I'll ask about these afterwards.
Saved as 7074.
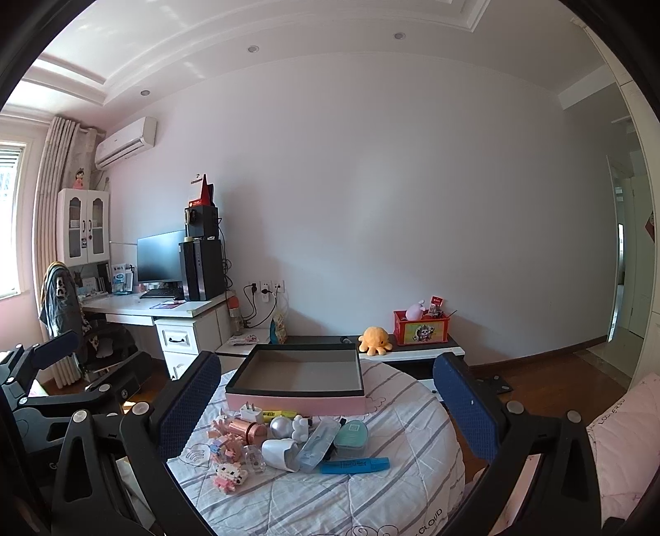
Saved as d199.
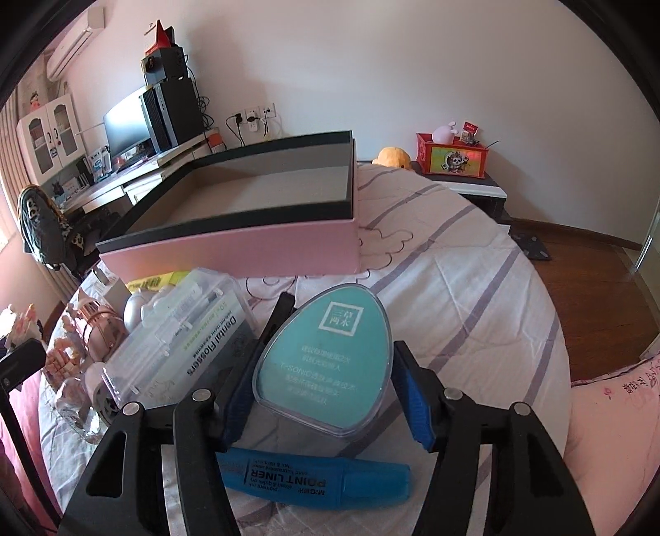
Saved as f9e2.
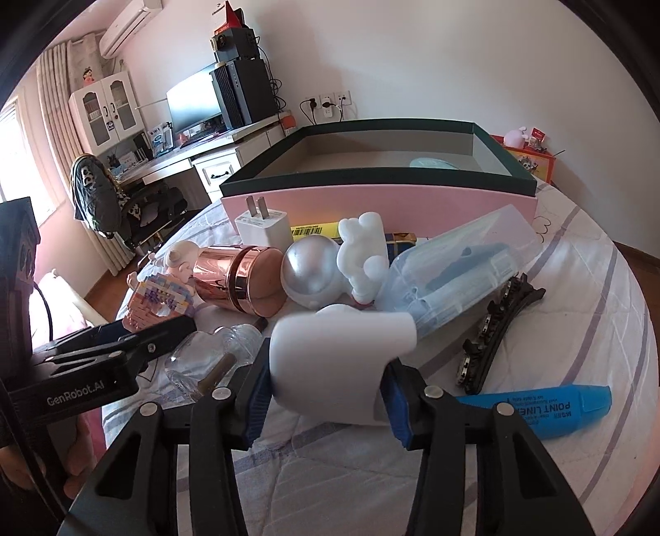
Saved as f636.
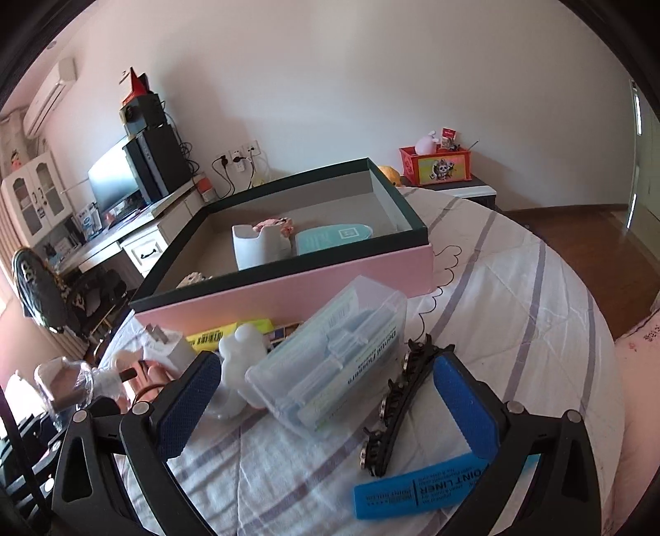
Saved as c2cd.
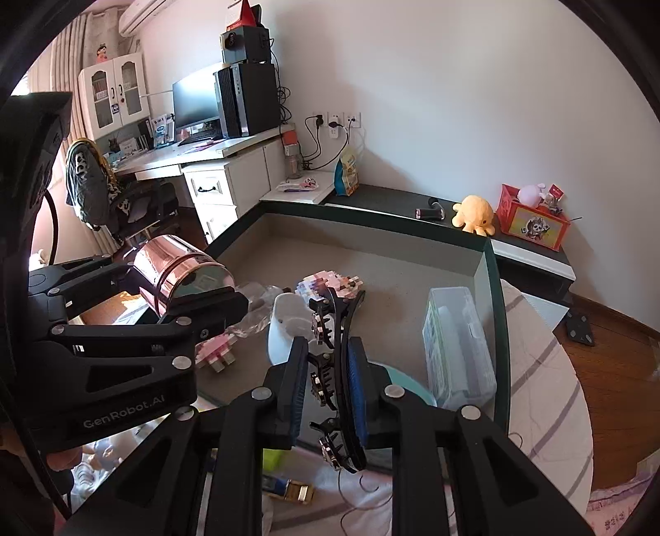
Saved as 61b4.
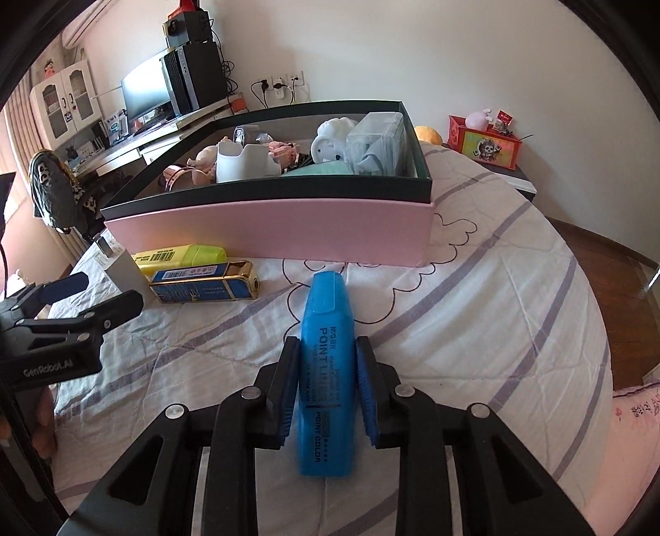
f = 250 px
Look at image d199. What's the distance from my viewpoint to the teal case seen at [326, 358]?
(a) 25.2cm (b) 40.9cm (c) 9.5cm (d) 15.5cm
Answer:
c
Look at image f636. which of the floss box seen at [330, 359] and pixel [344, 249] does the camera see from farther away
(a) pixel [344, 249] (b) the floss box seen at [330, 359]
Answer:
a
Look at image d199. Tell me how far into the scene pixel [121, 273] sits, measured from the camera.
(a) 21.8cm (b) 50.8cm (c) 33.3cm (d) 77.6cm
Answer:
a
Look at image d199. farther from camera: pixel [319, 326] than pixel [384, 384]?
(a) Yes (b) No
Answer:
a
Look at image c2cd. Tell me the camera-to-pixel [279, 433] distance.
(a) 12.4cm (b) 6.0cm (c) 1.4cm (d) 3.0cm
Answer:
b
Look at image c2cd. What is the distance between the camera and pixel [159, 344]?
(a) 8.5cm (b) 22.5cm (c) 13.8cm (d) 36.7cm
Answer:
a
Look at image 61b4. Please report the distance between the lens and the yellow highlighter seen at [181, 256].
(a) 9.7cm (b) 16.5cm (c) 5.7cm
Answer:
b
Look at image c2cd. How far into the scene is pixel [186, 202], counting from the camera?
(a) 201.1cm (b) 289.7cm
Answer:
a
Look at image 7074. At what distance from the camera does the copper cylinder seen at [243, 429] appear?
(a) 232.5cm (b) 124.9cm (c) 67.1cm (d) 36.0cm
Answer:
d
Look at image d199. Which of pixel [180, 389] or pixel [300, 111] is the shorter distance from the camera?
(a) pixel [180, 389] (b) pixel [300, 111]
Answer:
a
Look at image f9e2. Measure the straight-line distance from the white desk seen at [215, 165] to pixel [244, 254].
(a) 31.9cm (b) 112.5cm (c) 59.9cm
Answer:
b
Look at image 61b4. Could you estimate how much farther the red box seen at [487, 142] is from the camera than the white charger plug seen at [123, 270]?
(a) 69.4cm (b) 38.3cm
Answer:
a
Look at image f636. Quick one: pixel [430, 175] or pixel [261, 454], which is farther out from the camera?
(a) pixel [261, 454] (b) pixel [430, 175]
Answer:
b
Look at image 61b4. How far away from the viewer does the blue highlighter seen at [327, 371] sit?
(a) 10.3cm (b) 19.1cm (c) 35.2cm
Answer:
a
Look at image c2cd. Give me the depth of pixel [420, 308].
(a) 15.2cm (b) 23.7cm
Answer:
b
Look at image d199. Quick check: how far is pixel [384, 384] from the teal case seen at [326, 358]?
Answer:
2.4cm
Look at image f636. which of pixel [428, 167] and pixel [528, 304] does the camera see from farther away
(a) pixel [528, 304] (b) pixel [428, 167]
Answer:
b
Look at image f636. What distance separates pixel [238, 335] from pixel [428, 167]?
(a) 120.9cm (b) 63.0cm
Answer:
a
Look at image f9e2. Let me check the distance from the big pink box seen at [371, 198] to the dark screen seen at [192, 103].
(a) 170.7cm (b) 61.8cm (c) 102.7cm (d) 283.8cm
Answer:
a
